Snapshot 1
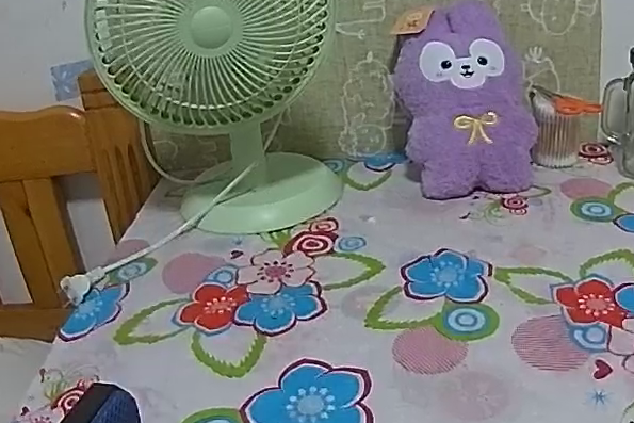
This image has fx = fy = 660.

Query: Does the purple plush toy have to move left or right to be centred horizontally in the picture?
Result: Left.
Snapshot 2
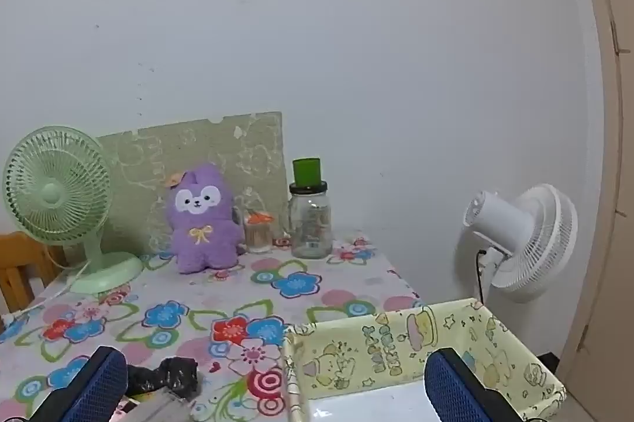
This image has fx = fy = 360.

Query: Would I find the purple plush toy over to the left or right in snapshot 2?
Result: Left.
